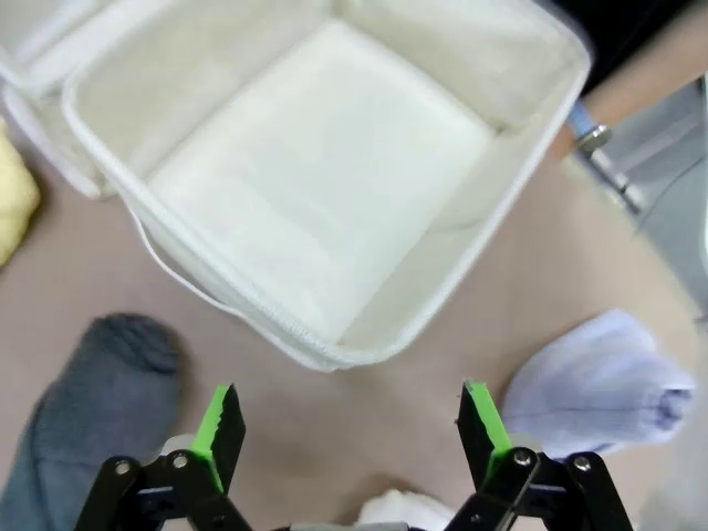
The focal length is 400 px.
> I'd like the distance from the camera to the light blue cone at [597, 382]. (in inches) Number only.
7.2
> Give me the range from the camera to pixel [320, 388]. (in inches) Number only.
11.1
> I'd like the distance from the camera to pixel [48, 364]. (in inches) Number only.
9.5
